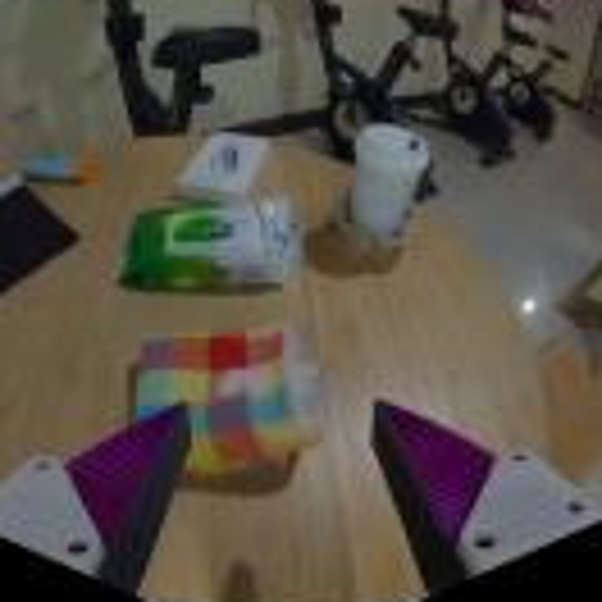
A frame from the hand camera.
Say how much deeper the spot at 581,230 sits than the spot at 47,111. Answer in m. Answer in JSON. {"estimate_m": 0.77}
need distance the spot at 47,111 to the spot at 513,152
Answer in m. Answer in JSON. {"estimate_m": 3.24}
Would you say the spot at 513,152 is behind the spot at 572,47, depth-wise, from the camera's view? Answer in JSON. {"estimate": false}
